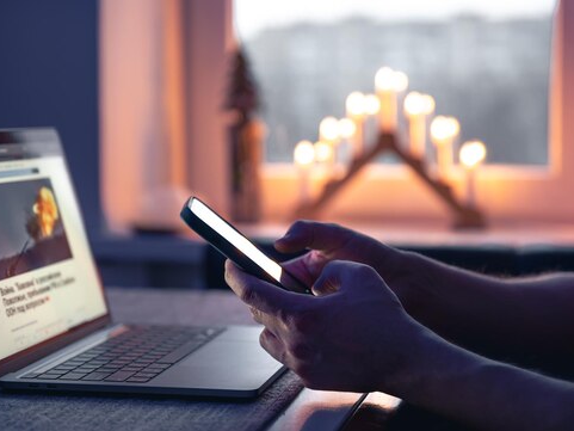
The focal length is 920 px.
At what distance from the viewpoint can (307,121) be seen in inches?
90.0

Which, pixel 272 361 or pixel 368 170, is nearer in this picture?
pixel 272 361

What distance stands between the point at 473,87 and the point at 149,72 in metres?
0.78

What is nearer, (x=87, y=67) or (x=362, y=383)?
(x=362, y=383)

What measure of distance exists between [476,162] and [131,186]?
2.58ft

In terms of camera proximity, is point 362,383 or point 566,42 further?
point 566,42

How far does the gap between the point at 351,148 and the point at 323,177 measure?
10cm

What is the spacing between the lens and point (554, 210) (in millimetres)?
2139

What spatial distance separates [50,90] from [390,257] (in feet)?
3.71

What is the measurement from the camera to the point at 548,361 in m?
1.07

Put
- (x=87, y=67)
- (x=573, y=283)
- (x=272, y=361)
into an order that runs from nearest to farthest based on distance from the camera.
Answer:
(x=272, y=361)
(x=573, y=283)
(x=87, y=67)

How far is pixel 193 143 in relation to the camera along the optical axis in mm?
2316

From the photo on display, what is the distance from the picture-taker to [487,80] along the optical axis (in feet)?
7.26

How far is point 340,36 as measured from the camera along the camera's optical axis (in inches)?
89.4

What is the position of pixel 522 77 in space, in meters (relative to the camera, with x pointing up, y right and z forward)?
(0.33, 0.56, 2.19)

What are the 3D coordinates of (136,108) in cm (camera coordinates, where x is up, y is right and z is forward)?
(25, -35, 211)

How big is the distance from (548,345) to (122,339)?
49cm

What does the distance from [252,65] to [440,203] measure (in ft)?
1.91

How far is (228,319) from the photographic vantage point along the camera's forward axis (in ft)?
3.88

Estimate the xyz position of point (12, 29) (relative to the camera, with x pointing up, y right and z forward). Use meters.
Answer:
(0.38, -0.56, 1.86)

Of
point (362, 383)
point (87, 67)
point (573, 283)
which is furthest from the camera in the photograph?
point (87, 67)

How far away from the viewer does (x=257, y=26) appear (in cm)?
230

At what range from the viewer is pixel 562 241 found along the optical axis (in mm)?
1766
